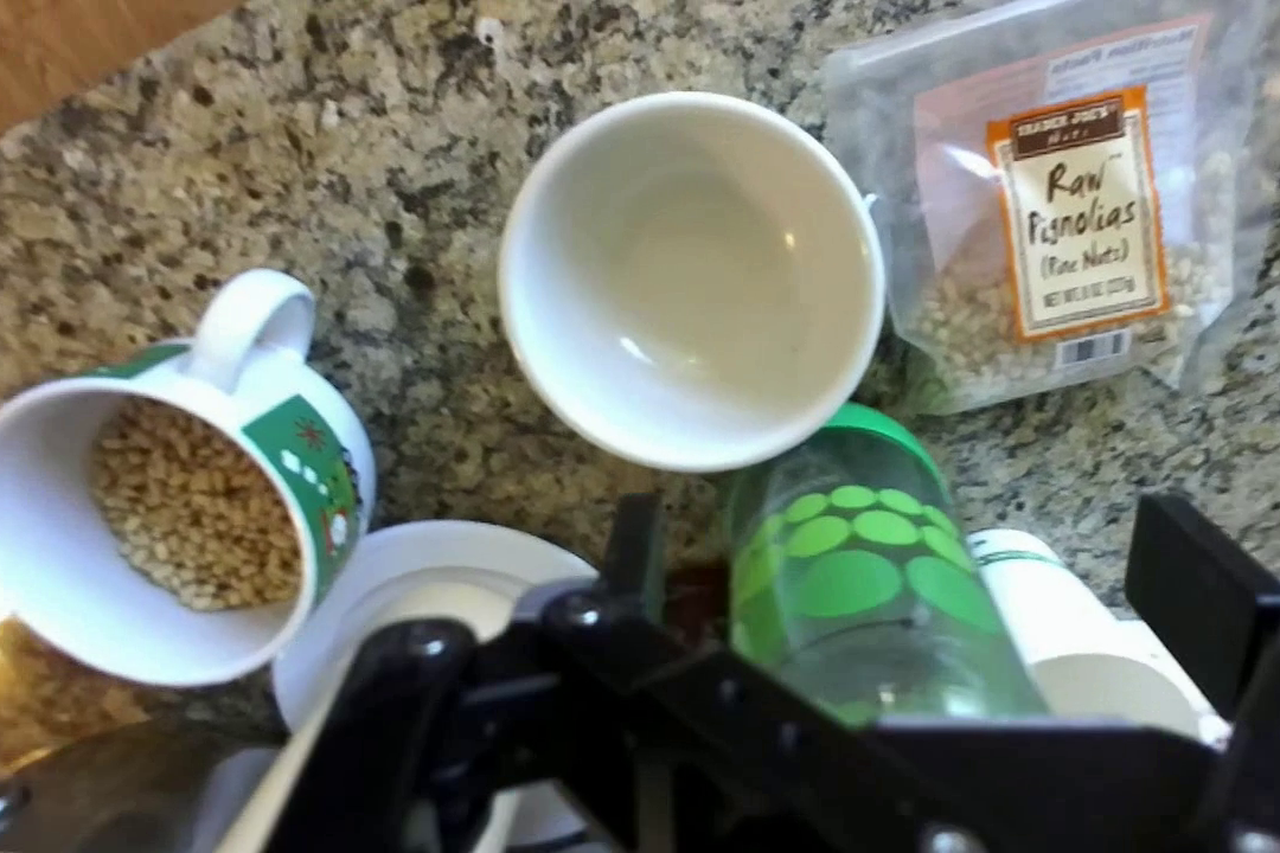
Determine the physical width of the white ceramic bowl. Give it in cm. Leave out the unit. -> 13.1
